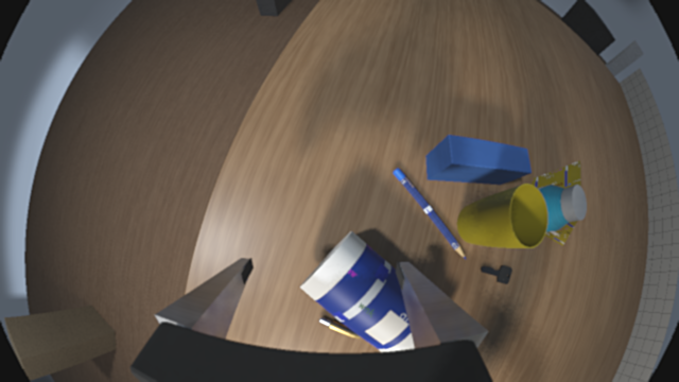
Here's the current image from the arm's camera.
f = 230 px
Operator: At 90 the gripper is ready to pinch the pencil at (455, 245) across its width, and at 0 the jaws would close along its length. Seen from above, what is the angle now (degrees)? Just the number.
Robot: 50
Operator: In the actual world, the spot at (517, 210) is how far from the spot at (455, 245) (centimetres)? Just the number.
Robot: 7.0
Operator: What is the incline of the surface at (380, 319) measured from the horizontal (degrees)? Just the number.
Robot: 9
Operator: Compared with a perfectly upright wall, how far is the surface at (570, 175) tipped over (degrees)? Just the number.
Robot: 0
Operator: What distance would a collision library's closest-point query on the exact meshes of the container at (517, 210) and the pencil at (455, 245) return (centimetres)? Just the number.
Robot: 0.7
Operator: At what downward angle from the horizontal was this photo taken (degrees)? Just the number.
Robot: 79
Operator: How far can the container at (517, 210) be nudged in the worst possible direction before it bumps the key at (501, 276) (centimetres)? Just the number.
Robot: 2.7
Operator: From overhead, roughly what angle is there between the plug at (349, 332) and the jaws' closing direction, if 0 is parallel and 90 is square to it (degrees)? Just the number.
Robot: 26
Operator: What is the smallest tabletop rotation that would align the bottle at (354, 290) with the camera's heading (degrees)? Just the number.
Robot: 52
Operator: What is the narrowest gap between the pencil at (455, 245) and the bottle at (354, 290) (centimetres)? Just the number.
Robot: 5.9
